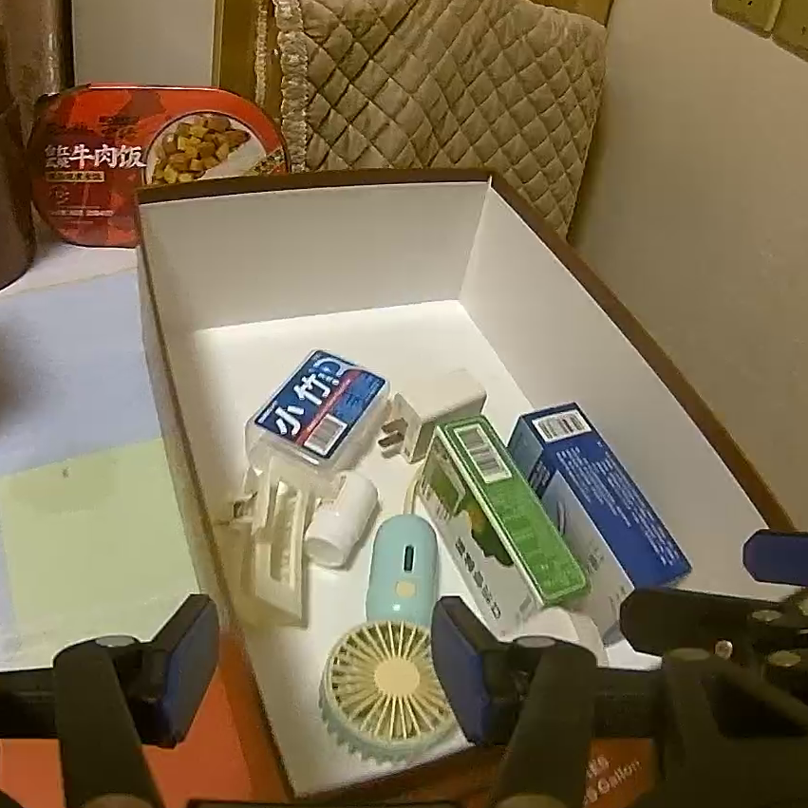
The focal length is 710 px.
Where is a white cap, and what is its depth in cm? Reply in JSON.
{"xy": [337, 526], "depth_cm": 36.1}
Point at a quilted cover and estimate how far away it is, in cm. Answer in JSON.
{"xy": [417, 68], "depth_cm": 60.1}
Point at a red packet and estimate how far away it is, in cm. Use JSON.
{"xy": [100, 140], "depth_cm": 48.8}
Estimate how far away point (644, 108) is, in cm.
73.5
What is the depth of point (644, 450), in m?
0.362
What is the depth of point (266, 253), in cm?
44.7
